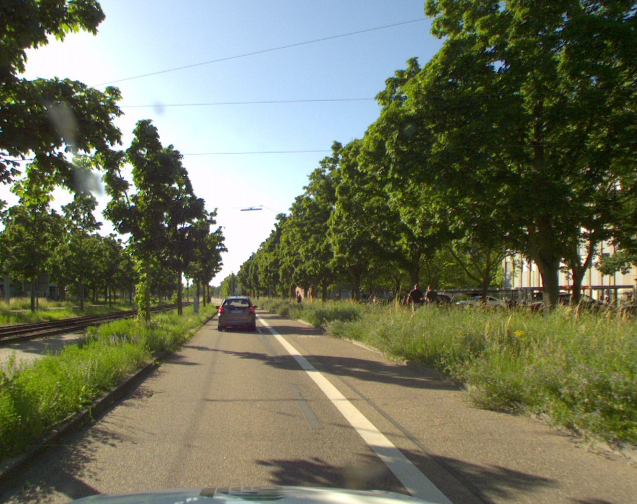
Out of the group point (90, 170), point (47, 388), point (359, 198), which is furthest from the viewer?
point (359, 198)

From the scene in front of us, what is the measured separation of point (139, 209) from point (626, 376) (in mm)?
13784

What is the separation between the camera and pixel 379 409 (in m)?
6.75

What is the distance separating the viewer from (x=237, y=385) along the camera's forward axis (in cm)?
857

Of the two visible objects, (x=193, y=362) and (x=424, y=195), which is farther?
(x=424, y=195)

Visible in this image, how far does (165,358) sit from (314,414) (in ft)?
21.1

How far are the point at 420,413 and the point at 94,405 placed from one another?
423 cm

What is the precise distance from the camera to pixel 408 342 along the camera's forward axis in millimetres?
11768

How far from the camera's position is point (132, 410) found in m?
6.46

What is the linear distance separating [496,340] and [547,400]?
153 inches

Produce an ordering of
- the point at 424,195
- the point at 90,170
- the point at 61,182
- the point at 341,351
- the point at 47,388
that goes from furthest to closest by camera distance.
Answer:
the point at 424,195
the point at 341,351
the point at 90,170
the point at 61,182
the point at 47,388

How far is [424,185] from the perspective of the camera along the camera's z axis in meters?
19.8

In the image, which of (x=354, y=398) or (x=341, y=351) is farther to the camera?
(x=341, y=351)

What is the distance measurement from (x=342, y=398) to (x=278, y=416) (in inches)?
55.8

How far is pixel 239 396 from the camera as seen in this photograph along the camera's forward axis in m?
7.49

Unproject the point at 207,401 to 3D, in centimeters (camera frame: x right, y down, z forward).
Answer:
(-165, 216, 713)

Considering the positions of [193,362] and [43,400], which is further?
[193,362]

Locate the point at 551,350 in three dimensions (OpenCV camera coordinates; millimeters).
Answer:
(3314, 1453, 8019)

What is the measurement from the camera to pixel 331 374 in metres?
9.82

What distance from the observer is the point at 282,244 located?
6703cm

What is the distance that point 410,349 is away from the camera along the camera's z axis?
11.6 meters

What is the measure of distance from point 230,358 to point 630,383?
318 inches

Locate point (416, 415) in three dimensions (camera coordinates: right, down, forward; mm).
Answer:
(1177, 2031, 6513)
